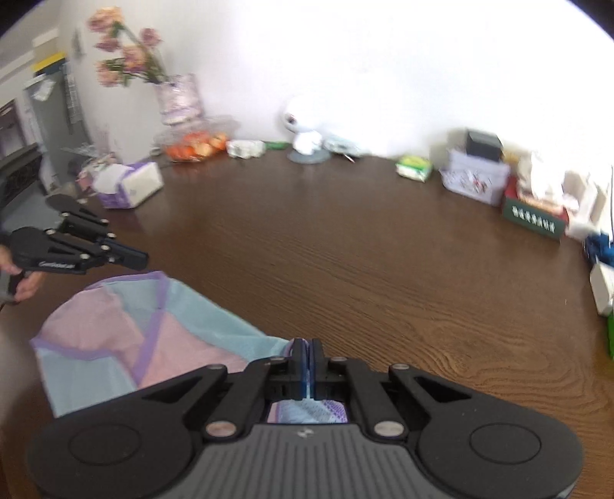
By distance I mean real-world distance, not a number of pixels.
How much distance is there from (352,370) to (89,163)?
106.07 inches

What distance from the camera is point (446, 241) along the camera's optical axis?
1.006 feet

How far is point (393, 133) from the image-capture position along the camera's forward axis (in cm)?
47.6

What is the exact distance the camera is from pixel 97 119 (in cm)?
161.8

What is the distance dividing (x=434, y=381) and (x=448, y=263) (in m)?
0.239

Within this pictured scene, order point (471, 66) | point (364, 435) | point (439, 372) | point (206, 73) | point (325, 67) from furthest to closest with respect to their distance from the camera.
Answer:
point (206, 73), point (325, 67), point (471, 66), point (439, 372), point (364, 435)

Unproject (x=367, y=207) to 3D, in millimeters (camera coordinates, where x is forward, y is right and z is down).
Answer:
(376, 86, -95)

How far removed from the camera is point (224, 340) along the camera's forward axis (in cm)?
23.5

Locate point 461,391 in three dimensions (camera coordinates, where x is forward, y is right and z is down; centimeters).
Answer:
(6.7, 4.4, 3.2)

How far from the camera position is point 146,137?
1205 millimetres

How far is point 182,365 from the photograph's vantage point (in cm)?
22.1

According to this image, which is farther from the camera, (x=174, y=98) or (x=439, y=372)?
(x=174, y=98)

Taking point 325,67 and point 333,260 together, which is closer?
point 333,260

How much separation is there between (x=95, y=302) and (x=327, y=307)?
0.959ft

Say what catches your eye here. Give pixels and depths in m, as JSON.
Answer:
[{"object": "tissue box", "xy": [131, 184], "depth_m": 0.479}, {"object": "garment", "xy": [115, 346], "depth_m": 0.242}, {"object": "dark green box", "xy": [535, 217], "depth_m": 0.290}]

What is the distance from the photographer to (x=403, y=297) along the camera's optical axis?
10.02 inches

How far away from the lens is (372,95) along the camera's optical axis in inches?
17.76

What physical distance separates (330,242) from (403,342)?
0.501 feet
